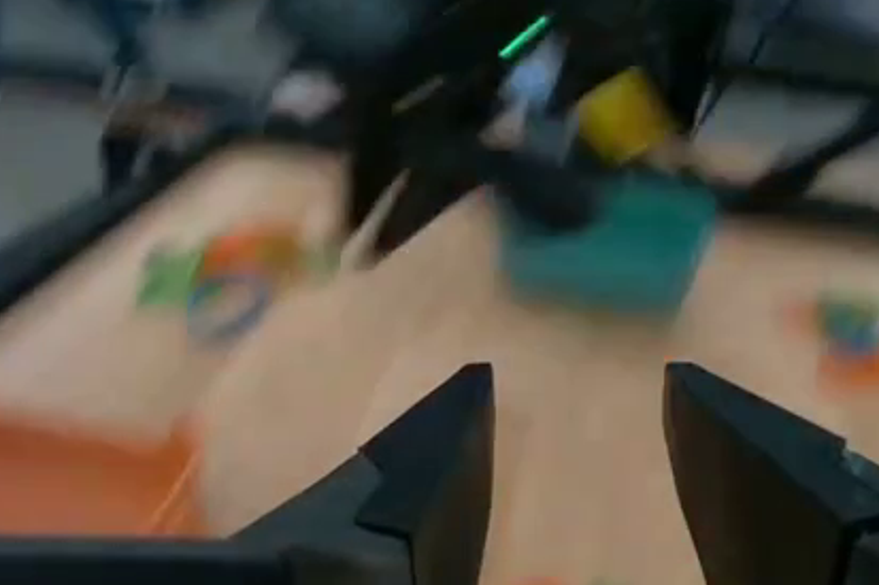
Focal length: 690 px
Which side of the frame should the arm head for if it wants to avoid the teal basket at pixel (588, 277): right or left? left
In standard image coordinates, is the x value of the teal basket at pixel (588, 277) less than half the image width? no
